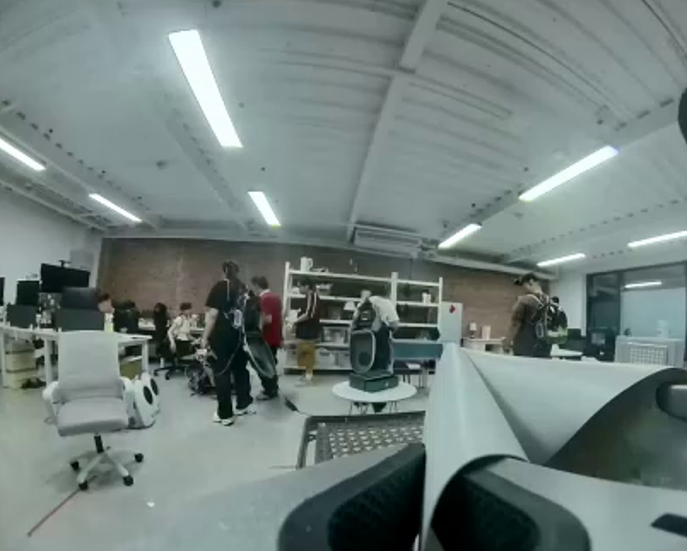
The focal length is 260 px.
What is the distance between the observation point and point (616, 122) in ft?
4.172

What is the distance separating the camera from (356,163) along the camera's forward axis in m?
3.079

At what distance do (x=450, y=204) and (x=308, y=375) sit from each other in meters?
3.594

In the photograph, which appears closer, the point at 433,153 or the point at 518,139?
the point at 518,139

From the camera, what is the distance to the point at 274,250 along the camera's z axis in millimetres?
5379

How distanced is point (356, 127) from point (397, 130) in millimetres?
394

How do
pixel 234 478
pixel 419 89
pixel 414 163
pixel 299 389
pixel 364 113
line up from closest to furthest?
pixel 234 478 → pixel 419 89 → pixel 364 113 → pixel 414 163 → pixel 299 389

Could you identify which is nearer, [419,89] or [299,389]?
[419,89]

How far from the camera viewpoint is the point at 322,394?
3.446 m

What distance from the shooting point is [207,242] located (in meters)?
5.343

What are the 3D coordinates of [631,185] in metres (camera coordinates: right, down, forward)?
(3.246, -1.284, 1.816)

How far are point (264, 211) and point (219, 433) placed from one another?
2.877m

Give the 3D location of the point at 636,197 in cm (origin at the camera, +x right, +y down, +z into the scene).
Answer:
(360.4, -124.0, 194.5)

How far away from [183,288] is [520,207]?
243.09 inches

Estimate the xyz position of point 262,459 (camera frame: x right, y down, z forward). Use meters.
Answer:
(-0.704, 1.356, 1.730)

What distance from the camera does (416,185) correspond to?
132.00 inches

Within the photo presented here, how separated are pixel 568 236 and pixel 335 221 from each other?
4.433m

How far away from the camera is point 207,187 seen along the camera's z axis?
11.891ft

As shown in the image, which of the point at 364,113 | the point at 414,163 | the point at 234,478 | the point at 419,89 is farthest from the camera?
the point at 414,163

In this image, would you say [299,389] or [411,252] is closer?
[299,389]

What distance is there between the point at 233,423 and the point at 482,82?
3.699 metres

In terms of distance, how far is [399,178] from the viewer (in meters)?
3.263

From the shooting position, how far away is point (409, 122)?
223.3 centimetres
